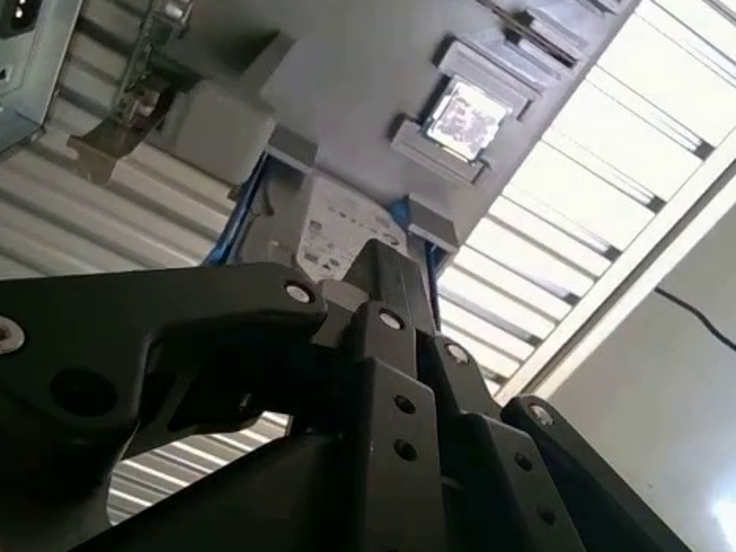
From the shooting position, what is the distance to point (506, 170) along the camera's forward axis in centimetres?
35.8

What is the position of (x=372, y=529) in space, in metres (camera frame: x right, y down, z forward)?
(0.001, 0.027, 0.065)

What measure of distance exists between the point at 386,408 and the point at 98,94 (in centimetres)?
32.3

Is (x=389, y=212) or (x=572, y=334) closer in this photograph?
(x=389, y=212)

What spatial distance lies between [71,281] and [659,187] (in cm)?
36.3

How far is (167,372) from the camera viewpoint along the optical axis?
9.1 centimetres

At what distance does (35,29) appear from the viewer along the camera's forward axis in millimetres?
307

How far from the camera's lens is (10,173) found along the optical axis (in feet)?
1.209

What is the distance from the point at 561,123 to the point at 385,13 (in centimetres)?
11.6

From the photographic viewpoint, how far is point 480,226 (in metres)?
0.385

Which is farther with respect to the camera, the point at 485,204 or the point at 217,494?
the point at 485,204

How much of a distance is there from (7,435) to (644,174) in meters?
0.374

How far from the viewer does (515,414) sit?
0.370 feet

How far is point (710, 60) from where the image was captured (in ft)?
1.105

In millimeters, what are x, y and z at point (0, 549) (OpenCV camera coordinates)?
(-36, 27, 60)

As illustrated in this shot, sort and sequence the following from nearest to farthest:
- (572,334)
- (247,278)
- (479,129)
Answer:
(247,278), (479,129), (572,334)

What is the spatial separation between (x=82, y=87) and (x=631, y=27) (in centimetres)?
29.8

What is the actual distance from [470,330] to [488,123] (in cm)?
15.0

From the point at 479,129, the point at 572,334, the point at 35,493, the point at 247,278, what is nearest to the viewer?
the point at 35,493

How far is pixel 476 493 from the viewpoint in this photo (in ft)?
0.285

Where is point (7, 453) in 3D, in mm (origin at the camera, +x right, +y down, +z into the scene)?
(-38, 19, 65)

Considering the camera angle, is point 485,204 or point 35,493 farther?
point 485,204

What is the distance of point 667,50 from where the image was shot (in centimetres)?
33.3
